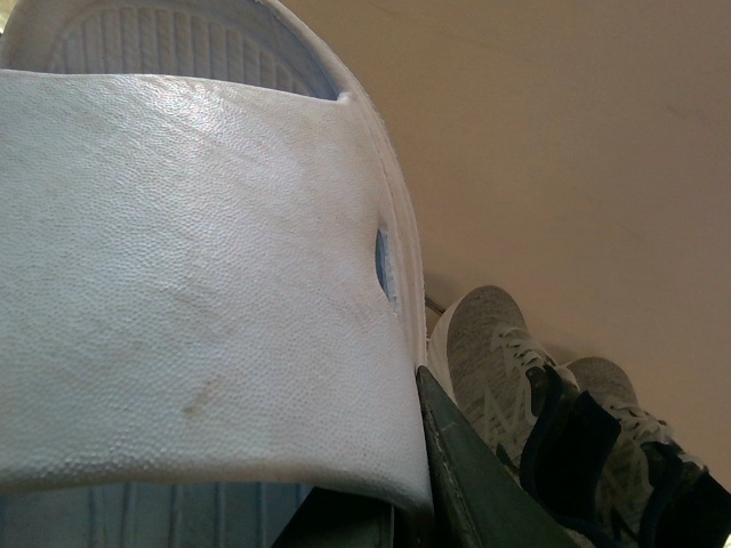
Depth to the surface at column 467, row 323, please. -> The camera is 36.6cm from the surface at column 467, row 323.
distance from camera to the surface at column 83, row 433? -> Estimated at 5.2cm.
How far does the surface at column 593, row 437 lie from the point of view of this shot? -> Roughly 26.0cm.
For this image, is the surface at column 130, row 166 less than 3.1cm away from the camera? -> no
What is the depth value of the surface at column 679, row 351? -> The camera is 39.3cm from the surface at column 679, row 351.
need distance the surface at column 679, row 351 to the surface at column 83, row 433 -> Somewhere around 46.0cm.
